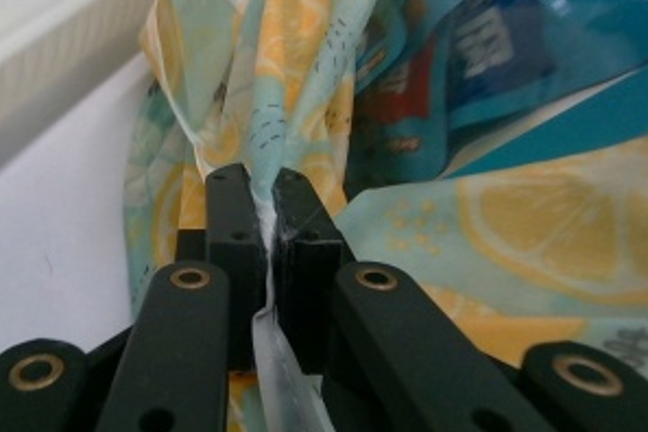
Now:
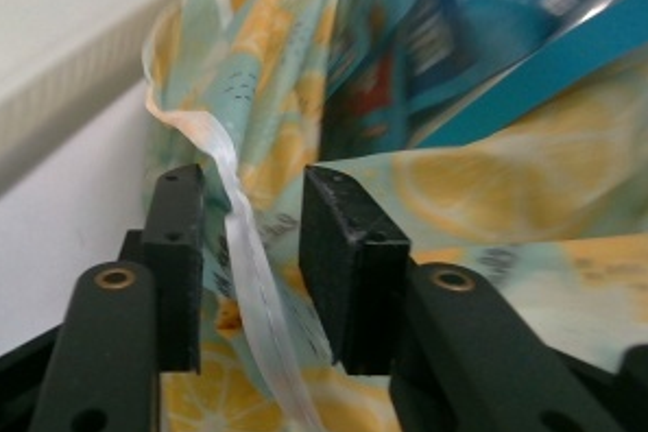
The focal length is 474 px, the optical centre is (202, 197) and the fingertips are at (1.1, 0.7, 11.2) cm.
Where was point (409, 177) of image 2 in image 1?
[478, 212]
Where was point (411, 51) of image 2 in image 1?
[459, 48]
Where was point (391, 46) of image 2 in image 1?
[433, 41]
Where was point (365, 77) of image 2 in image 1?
[395, 76]
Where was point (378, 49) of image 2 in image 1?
[415, 43]
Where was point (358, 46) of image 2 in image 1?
[392, 39]
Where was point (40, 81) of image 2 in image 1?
out of view
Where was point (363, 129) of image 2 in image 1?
[387, 141]
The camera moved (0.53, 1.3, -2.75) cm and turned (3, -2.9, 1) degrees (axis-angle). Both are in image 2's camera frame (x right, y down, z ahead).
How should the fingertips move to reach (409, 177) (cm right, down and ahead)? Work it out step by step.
Match in image 1: (478, 212)
Lens distortion: small
Without the rotation = (478, 212) rotated by (-3, 2.9, -1) degrees = (512, 233)
Shift in x = 512 - 409 = 103 px
Pixels from centre = 512 - 202 = 310 px
Depth = (focal length * move right - pixels from centre * move ahead) / shift = (474 * 0.53 - 310 * (-2.75)) / 103 = (251.22 - (-852.5)) / 103 = 1103.72 / 103 = 10.7 cm
Right of the camera = (x - centre x) * depth / focal length = (409 - 202) * 10.7 / 474 = 4.7 cm
Down from the camera = (y - centre y) * depth / focal length = (177 - 197) * 10.7 / 474 = -0.5 cm
Offset = (right, down, depth) - fingertips = (4.7, -0.5, 10.7) - (1.1, 0.7, 11.2) = (3.6, -1.2, -0.5) cm
Would the fingertips close on that exact spot? maybe
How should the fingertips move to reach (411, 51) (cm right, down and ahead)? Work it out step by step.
Match in image 1: (459, 48)
Lens distortion: small
Without the rotation = (459, 48) rotated by (-3, 2.9, -1) degrees = (484, 66)
Shift in x = 484 - 411 = 73 px
Pixels from centre = 484 - 202 = 282 px
Depth = (focal length * move right - pixels from centre * move ahead) / shift = (474 * 0.53 - 282 * (-2.75)) / 73 = (251.22 - (-775.5)) / 73 = 1026.72 / 73 = 14.1 cm
Right of the camera = (x - centre x) * depth / focal length = (411 - 202) * 14.1 / 474 = 6.2 cm
Down from the camera = (y - centre y) * depth / focal length = (51 - 197) * 14.1 / 474 = -4.3 cm
Offset = (right, down, depth) - fingertips = (6.2, -4.3, 14.1) - (1.1, 0.7, 11.2) = (5.1, -5.0, 2.9) cm
Would the fingertips close on that exact spot? no
